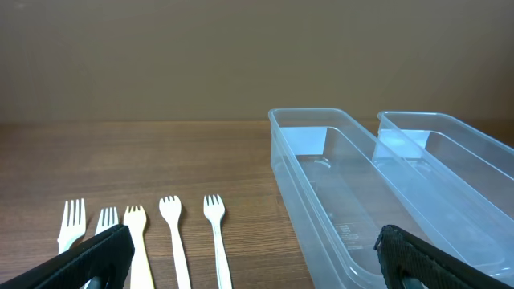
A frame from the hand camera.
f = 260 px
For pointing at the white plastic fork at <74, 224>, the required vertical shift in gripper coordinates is down.
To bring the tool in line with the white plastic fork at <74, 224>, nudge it left.
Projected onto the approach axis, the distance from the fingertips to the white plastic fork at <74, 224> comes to 0.178 m.
